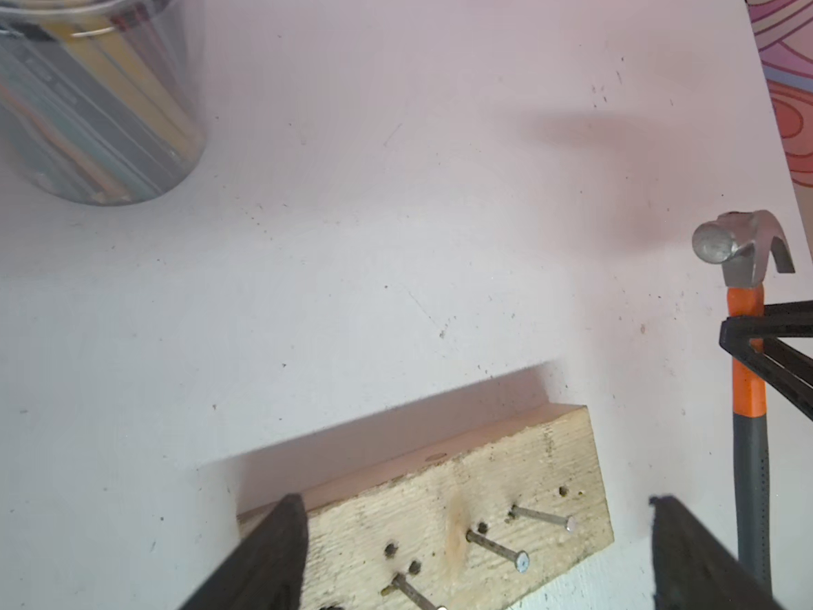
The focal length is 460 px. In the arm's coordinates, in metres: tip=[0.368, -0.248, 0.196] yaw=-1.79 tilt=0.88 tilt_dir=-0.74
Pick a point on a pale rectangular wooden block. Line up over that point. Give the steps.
Pale rectangular wooden block: at (414, 502)
Going straight down, the gripper lands at: (296, 442)
Gap right in the image ≈ 0.050 m
Gap up in the image ≈ -0.026 m
Image right, in the arm's axes = (cos(yaw), sin(yaw)) = (cos(-1.79), sin(-1.79)) = (-0.217, -0.976)
Image up, in the arm's axes = (-sin(yaw), cos(yaw)) = (0.976, -0.217)
Move = gap right × image right + gap up × image up = 0.050 × (-0.217, -0.976) + (-0.026) × (0.976, -0.217) = (-0.036, -0.043) m
New position = tip + move = (0.368, -0.248) + (-0.036, -0.043) = (0.332, -0.291) m
Distance to move = √((-0.036)² + (-0.043)²) = 0.056 m
Already lined up (within 0.02 m)? 0.056 ≥ 0.02, so no
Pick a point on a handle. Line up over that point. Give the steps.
Handle: at (744, 299)
Going straight down, the gripper lands at: (296, 442)
Gap right in the image ≈ 0.216 m
Gap up in the image ≈ 0.073 m
Image right, in the arm's axes = (cos(yaw), sin(yaw)) = (cos(-1.79), sin(-1.79)) = (-0.217, -0.976)
Image up, in the arm's axes = (-sin(yaw), cos(yaw)) = (0.976, -0.217)
Move = gap right × image right + gap up × image up = 0.216 × (-0.217, -0.976) + 0.073 × (0.976, -0.217) = (0.024, -0.227) m
New position = tip + move = (0.368, -0.248) + (0.024, -0.227) = (0.392, -0.475) m
Distance to move = √(0.024² + (-0.227)²) = 0.228 m
Already lined up (within 0.02 m)? 0.228 ≥ 0.02, so no
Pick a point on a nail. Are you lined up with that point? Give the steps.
Nail: at (510, 554)
Going straight down, the gripper lands at: (296, 442)
Gap right in the image ≈ 0.082 m
Gap up in the image ≈ -0.043 m
Image right, in the arm's axes = (cos(yaw), sin(yaw)) = (cos(-1.79), sin(-1.79)) = (-0.217, -0.976)
Image up, in the arm's axes = (-sin(yaw), cos(yaw)) = (0.976, -0.217)
Move = gap right × image right + gap up × image up = 0.082 × (-0.217, -0.976) + (-0.043) × (0.976, -0.217) = (-0.060, -0.071) m
New position = tip + move = (0.368, -0.248) + (-0.060, -0.071) = (0.308, -0.319) m
Distance to move = √((-0.060)² + (-0.071)²) = 0.093 m
Lined up (within 0.02 m)? 0.093 ≥ 0.02, so no
